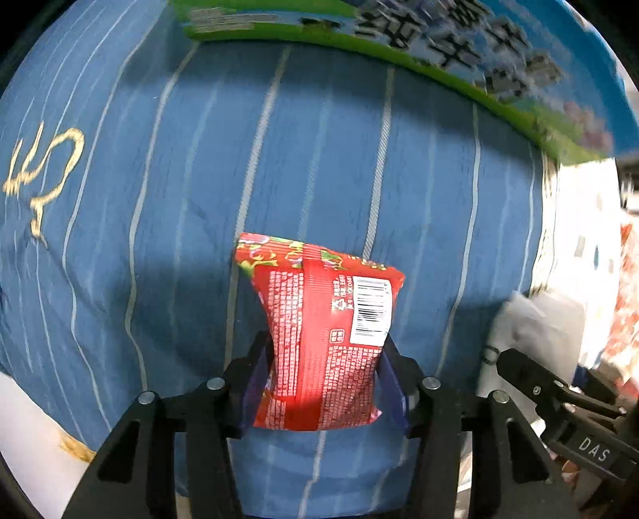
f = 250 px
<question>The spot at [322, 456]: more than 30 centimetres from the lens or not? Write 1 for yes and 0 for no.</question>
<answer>0</answer>
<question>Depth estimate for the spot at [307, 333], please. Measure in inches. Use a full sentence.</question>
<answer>The z-distance from the camera to the spot at [307, 333] is 4 inches.</answer>
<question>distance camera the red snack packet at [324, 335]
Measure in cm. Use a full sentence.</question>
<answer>The red snack packet at [324, 335] sits 9 centimetres from the camera.</answer>
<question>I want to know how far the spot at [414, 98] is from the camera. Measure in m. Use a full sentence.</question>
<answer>The spot at [414, 98] is at a depth of 0.10 metres.</answer>
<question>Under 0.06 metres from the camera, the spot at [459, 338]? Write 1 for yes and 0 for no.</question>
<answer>0</answer>
